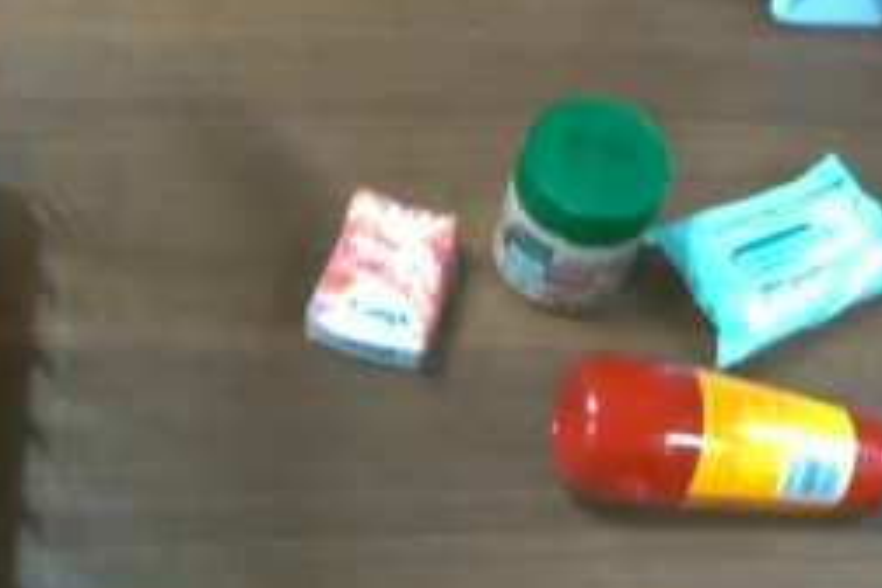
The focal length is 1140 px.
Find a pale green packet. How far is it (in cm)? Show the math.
Position in the image: (789, 253)
Endpoints: (760, 192), (820, 322)
Size in the image = √((820 - 760)² + (322 - 192)²) = 143 px
True size ≈ 7.0 cm
Depth = focal length · true size / size in the image = 1140 · 7.0 / 143 = 55.8 cm
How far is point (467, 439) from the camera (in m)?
0.507
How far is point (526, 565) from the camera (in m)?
0.480
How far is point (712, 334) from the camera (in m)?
0.549
